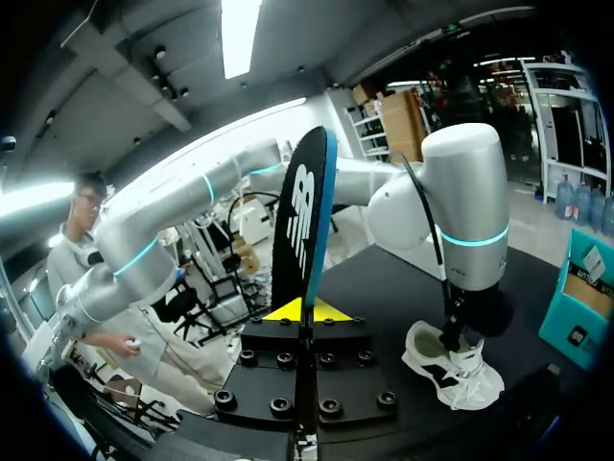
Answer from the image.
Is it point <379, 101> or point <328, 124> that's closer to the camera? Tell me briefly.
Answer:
It's point <379, 101>.
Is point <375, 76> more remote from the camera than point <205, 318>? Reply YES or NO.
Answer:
YES
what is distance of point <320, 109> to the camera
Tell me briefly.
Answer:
It's roughly 443 cm from the lens.
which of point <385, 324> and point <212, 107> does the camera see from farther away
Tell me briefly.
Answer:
Probably point <212, 107>.
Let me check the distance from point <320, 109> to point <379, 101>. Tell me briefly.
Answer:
About 162 cm.
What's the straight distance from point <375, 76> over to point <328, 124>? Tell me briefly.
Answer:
Best guess: 178 cm.
